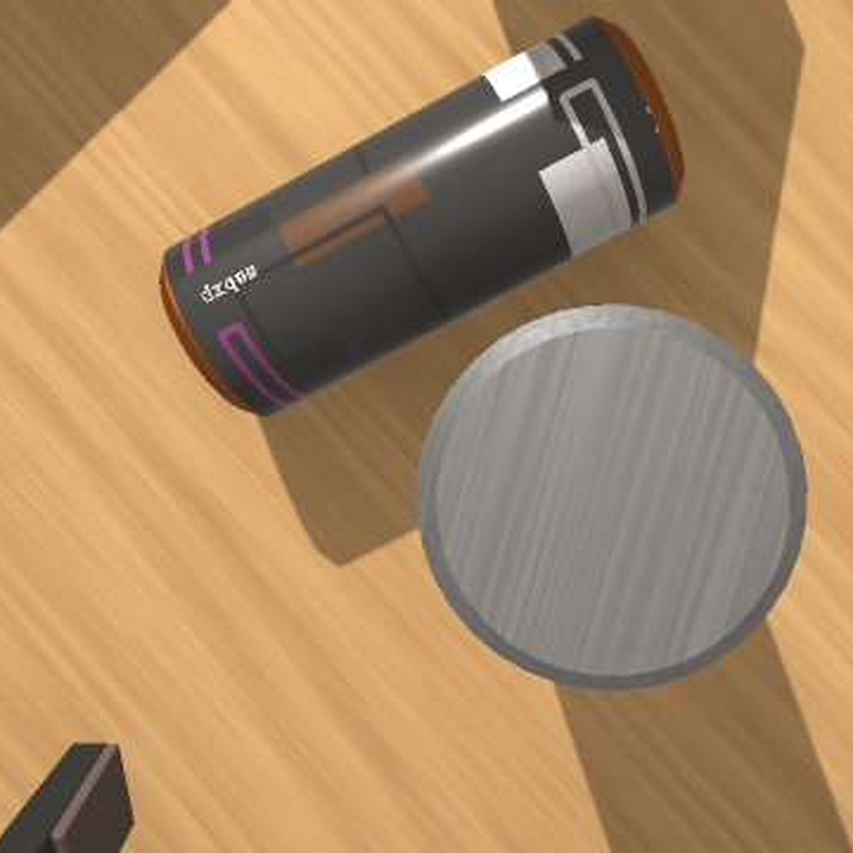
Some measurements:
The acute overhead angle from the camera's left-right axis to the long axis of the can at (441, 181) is 28 deg.
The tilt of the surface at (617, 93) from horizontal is 0 deg.
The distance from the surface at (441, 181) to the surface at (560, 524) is 4.0in.
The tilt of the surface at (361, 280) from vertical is 68 deg.
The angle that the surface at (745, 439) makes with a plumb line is 90 deg.
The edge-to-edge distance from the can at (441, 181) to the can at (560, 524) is 0.6in.
